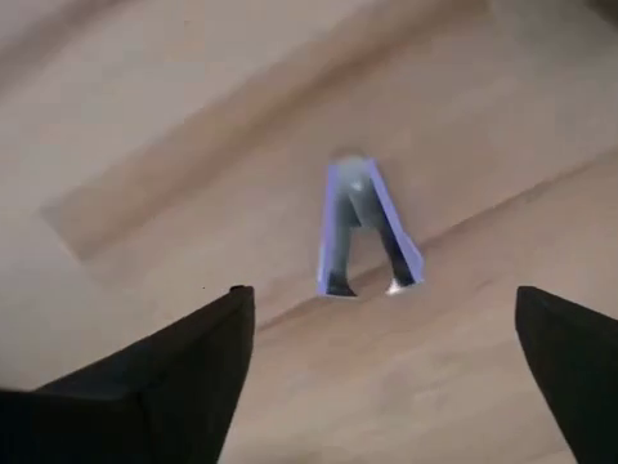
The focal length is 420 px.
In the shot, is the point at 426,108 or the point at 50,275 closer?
the point at 426,108

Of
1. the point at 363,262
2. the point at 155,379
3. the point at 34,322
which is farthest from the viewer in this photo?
the point at 34,322

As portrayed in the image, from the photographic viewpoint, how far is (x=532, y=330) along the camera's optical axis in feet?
0.307

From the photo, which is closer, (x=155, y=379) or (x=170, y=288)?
(x=155, y=379)

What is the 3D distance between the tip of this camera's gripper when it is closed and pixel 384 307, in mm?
83

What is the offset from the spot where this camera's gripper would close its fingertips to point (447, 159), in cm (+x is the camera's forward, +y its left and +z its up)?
(5.8, -3.5, 5.0)

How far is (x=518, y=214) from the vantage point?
16.9 centimetres

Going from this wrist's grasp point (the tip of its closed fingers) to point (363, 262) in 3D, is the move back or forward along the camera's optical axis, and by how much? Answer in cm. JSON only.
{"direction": "forward", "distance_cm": 7.5}

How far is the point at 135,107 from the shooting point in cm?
17.3

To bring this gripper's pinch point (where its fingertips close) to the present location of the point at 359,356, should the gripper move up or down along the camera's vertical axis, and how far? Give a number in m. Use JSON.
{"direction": "down", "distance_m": 0.039}

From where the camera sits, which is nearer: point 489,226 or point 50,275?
point 489,226

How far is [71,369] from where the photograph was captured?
217 millimetres

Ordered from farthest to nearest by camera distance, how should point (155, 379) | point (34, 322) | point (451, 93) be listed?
point (34, 322)
point (451, 93)
point (155, 379)

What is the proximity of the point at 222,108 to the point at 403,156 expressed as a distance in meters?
0.075

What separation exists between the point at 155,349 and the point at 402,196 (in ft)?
0.406

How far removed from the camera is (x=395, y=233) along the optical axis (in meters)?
0.162

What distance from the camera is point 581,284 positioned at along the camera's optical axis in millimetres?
175

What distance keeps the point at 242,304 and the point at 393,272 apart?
9.5 cm

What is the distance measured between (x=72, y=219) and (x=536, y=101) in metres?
0.199

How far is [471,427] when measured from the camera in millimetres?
205

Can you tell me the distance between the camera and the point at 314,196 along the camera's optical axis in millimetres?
176

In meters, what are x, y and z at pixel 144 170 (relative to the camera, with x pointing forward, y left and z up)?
(0.181, 0.068, 0.025)

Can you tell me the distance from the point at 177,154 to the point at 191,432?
0.416 ft

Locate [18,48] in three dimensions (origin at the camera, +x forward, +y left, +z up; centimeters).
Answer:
(17.1, 11.0, 7.0)

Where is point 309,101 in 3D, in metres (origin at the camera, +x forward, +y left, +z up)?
(0.165, -0.001, 0.051)

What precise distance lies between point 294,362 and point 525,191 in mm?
132

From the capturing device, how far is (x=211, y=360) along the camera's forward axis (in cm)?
8.1
